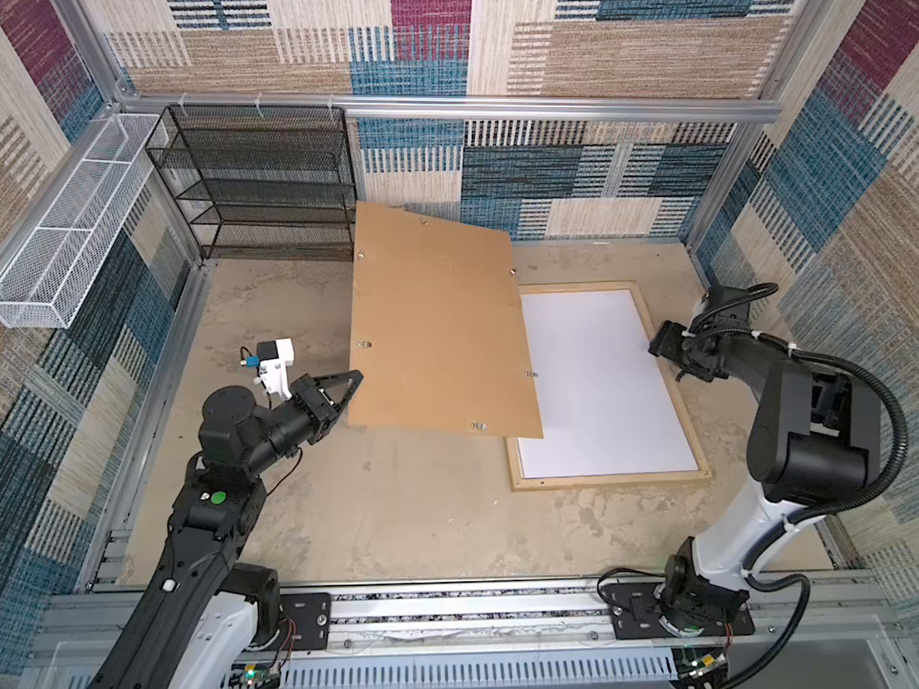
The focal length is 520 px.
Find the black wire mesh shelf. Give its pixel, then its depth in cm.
(229, 164), 108.3 cm
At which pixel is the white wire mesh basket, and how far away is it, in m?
(47, 279), 0.720 m
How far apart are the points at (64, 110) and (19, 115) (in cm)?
10.3
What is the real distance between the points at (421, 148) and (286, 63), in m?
0.305
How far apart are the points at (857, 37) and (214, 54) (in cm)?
102.5
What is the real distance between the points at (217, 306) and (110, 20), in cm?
55.8
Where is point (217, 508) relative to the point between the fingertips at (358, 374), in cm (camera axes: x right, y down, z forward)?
-12.8, 11.7, -18.0
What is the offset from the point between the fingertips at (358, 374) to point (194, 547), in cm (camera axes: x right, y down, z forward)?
-13.8, 14.3, -21.4
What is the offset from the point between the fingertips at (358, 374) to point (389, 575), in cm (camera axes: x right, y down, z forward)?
4.1, 31.7, 5.6
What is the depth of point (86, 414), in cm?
86.3
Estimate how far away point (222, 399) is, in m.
0.581
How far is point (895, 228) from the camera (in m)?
0.726
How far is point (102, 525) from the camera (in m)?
0.887
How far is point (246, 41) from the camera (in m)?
0.884
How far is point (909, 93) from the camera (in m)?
0.701
